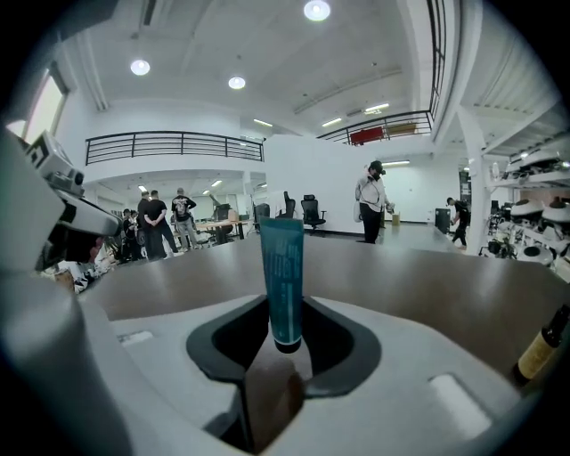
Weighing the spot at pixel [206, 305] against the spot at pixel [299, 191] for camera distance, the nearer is the spot at pixel [206, 305].
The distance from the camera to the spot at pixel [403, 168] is 3.59 m.
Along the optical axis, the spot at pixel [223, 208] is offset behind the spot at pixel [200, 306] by 3.18 m.
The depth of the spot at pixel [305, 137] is 3.47 m.
